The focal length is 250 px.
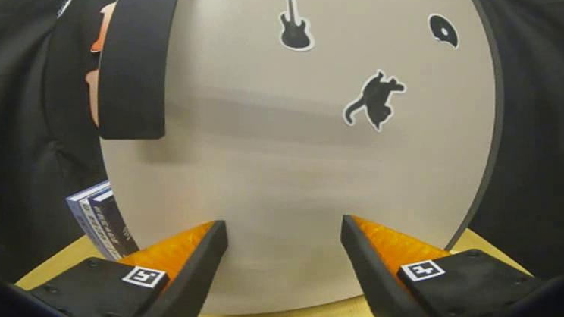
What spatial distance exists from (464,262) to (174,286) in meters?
0.123

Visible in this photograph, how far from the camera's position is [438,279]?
2.80 inches

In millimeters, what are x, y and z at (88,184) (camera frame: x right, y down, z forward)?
(-877, 159, 874)

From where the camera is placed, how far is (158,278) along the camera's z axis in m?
0.080

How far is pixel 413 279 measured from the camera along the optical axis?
76 millimetres

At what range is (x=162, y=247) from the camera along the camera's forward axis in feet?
0.380

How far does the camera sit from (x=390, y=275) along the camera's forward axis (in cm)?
8.9

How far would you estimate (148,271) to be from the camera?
8.3 centimetres

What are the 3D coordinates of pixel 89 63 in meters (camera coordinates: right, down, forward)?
(-0.903, -0.485, 0.816)

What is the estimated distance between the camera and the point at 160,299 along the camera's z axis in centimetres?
7.1

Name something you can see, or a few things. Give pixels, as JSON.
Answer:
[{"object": "closed cabinet door", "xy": [305, 160]}]

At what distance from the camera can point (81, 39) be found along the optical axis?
2.519 feet

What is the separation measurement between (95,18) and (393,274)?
4.749 ft
